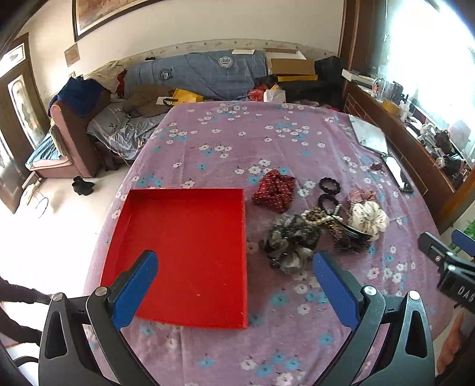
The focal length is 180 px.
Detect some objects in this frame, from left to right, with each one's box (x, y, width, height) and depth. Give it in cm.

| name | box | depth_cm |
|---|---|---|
| red tray | [101, 189, 147, 139] | 30.8 |
| yellow bag | [171, 88, 33, 17] | 133.1 |
| red polka dot scrunchie | [252, 170, 43, 43] | 34.5 |
| cardboard box | [265, 48, 50, 27] | 100.4 |
| black hair tie | [318, 193, 23, 21] | 36.2 |
| black hair tie | [319, 177, 22, 18] | 38.9 |
| white scrunchie | [349, 201, 40, 40] | 29.6 |

